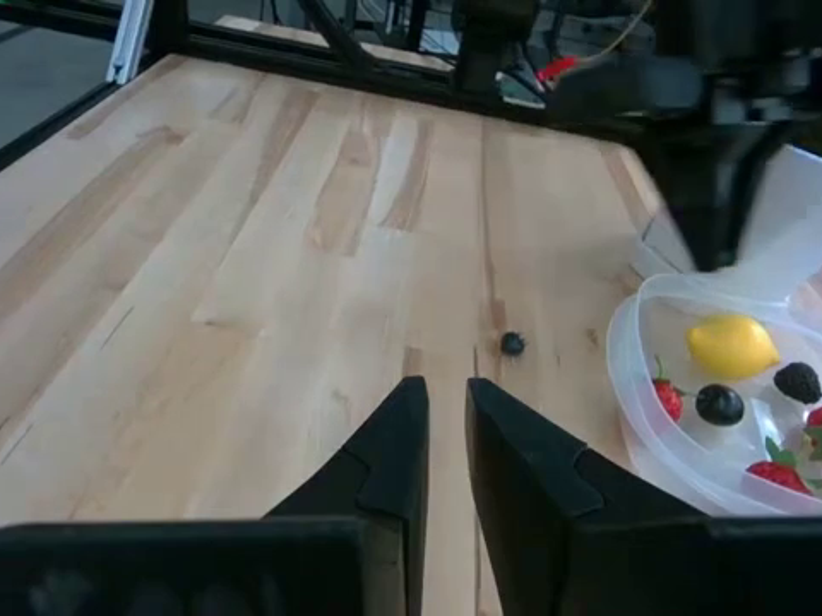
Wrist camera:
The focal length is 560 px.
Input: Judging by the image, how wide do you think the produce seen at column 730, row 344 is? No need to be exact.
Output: Approx. 0.04 metres
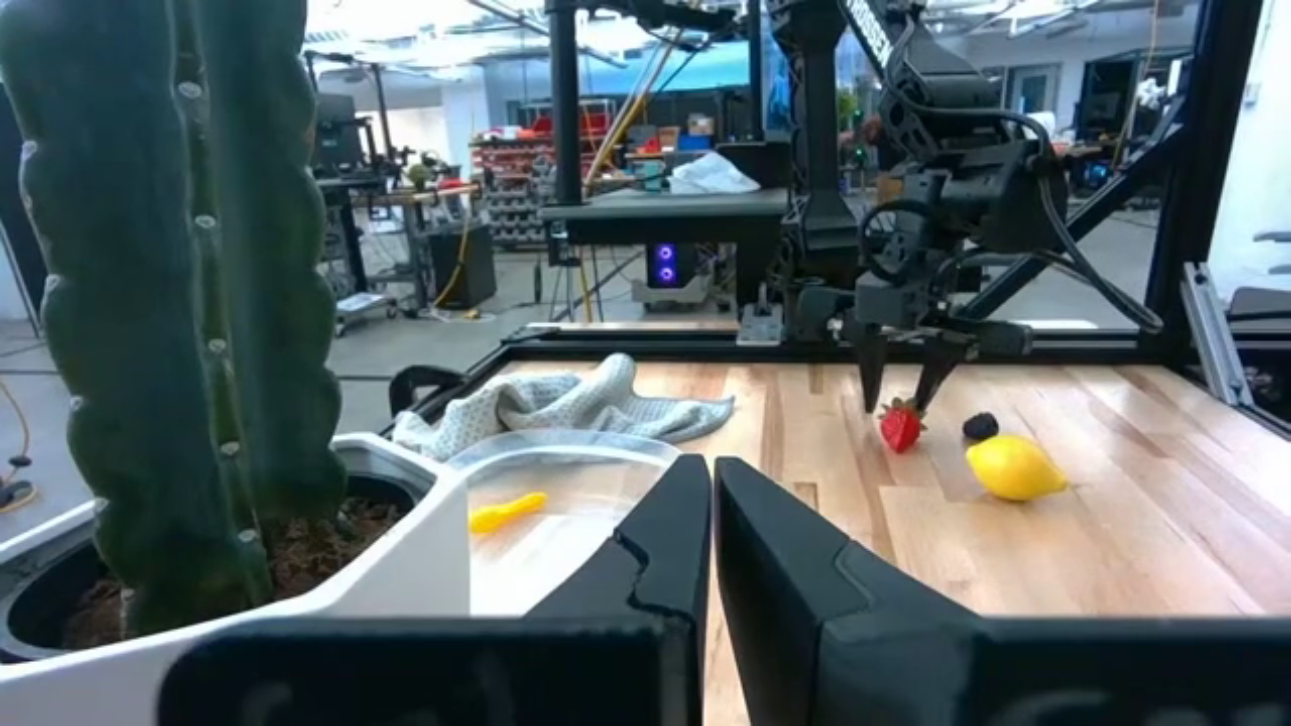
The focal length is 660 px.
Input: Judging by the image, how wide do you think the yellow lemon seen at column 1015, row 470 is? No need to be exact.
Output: Approx. 0.05 metres
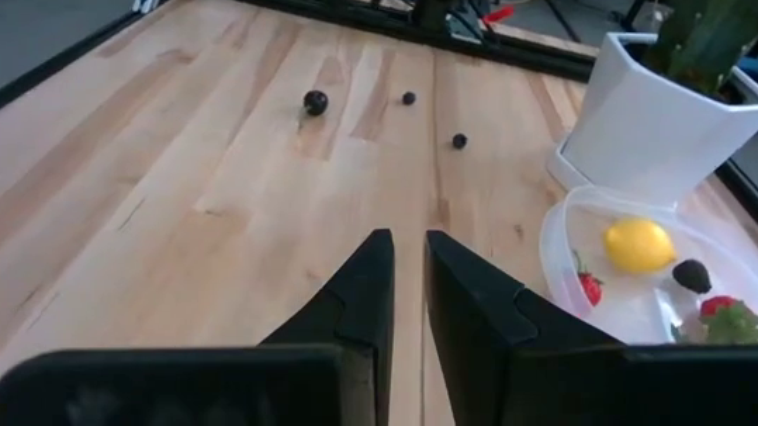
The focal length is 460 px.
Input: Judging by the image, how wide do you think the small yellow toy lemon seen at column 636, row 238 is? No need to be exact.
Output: Approx. 0.05 metres
